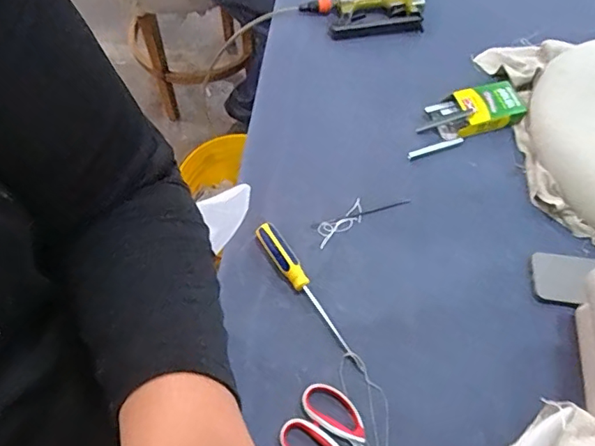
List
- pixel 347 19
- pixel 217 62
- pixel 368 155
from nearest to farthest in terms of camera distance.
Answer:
pixel 368 155, pixel 347 19, pixel 217 62

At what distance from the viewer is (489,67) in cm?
99.8

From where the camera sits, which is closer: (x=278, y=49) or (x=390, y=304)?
(x=390, y=304)

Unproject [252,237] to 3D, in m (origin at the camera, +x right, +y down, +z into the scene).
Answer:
(-0.069, 0.022, 0.798)

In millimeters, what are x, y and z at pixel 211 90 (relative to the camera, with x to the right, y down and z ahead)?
(-320, -494, 1949)

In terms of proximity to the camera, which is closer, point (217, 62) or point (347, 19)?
point (347, 19)

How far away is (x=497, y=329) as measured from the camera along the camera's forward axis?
0.743 m

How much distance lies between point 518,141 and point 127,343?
0.798 m

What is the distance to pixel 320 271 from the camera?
0.783 meters

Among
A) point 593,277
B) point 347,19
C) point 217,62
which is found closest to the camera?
point 593,277

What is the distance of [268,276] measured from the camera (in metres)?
0.780

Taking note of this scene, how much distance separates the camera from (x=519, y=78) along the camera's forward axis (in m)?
0.952

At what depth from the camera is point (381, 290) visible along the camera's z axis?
0.776 metres

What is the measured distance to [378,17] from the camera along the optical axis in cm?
102.6

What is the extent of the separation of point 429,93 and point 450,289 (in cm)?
37.8

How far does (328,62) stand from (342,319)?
0.524m

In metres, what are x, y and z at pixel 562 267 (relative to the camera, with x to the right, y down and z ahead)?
(0.395, 0.067, 0.766)

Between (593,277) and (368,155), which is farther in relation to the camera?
(368,155)

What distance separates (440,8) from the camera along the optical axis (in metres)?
1.379

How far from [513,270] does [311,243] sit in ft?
1.012

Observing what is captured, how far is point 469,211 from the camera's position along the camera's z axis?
33.03 inches

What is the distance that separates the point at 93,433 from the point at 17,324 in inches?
4.24

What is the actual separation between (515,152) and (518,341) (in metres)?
0.344
